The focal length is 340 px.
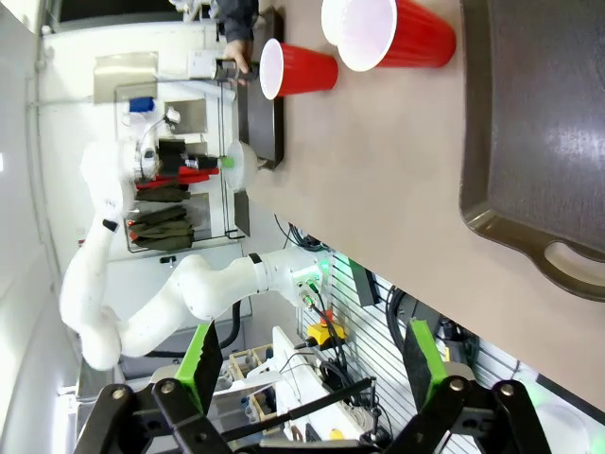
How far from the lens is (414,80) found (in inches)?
15.08

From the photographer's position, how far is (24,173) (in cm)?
275.0

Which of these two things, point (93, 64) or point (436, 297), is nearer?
point (436, 297)

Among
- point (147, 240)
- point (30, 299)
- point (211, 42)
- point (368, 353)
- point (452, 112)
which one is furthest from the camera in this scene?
point (147, 240)

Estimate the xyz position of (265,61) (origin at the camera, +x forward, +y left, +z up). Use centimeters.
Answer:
(52.0, 7.0, 28.7)

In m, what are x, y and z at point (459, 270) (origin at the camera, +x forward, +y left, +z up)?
(0.370, -0.177, -0.041)

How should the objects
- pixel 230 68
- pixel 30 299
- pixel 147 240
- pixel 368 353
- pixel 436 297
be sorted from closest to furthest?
pixel 436 297 → pixel 230 68 → pixel 368 353 → pixel 30 299 → pixel 147 240

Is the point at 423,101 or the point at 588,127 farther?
the point at 423,101

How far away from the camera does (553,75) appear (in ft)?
0.731

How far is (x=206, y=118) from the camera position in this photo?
13.214ft

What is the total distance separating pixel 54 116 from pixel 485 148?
4.381 m

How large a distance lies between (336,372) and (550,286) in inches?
28.89

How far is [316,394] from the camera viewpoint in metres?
1.012

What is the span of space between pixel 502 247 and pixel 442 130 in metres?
0.147

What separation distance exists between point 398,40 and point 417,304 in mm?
500

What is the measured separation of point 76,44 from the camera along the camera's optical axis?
294.4 cm

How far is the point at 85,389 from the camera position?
3329 mm

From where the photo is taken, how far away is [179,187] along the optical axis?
13.778ft

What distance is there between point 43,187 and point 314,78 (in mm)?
4175

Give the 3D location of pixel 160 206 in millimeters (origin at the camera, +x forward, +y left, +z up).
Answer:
(4170, 1906, 358)

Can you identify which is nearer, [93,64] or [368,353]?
[368,353]

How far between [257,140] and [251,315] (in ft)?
14.324

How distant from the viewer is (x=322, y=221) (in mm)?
652
